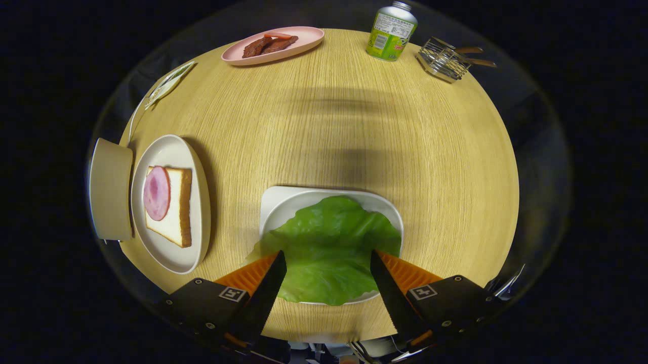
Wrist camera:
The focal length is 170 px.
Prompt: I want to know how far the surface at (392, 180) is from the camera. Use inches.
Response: About 6.6 inches

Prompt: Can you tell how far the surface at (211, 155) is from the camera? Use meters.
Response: About 0.168 meters

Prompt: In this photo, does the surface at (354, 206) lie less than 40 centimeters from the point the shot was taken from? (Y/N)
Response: Y

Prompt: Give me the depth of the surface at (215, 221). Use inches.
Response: About 6.2 inches

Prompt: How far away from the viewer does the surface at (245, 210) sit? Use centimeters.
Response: About 16.0 centimeters

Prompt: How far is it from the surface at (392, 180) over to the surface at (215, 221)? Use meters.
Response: About 0.209 meters

